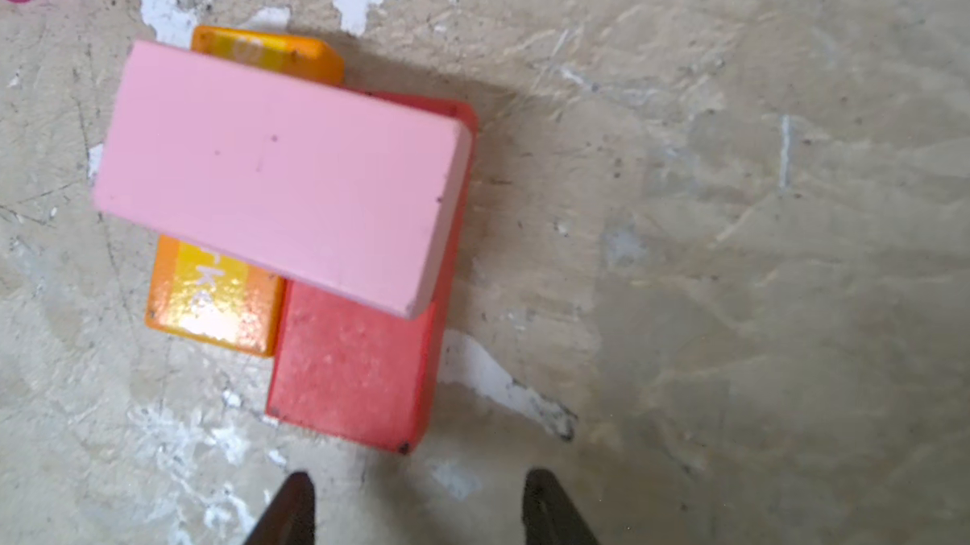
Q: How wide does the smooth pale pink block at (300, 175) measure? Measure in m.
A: About 0.028m, judging by the image.
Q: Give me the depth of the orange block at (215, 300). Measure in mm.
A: Approximately 104mm.
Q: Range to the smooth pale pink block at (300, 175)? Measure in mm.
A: Maybe 86mm.
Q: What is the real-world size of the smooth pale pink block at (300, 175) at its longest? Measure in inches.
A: 2.4in.
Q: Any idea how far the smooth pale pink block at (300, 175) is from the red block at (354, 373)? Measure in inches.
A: About 1.4in, straight-line.
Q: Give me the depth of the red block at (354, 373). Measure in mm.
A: Around 98mm.
